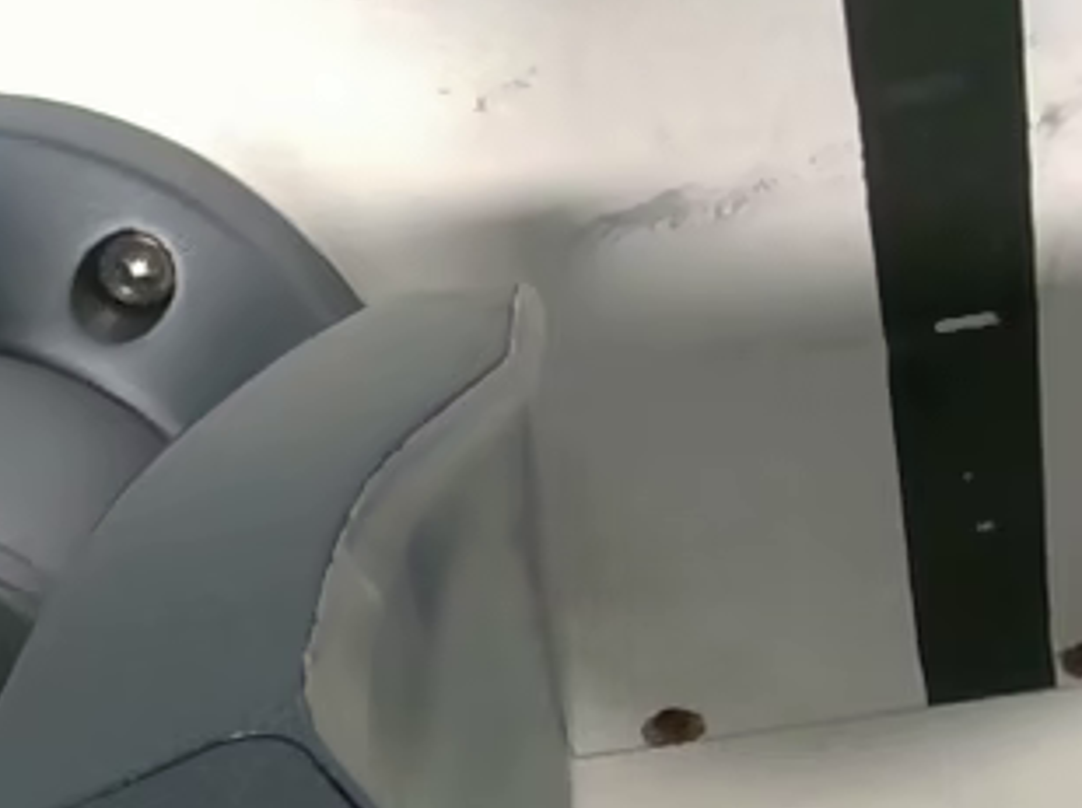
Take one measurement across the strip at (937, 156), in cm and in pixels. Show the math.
Real span: about 2.0 cm
Edge pixels: (863, 161), (1031, 152)
Span in the image = sqrt((1031 - 863)^2 + (161 - 152)^2) = 168 px
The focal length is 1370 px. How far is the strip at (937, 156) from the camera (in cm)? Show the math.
Distance from the camera = focal length * real span / span in the image = 1370 * 2.0 / 168 = 16.3 cm
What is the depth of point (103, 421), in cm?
15.6
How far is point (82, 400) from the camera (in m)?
0.16
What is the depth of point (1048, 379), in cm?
18.4
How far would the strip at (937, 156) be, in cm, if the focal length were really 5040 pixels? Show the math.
Distance from the camera = focal length * real span / span in the image = 5040 * 2.0 / 168 = 60.0 cm
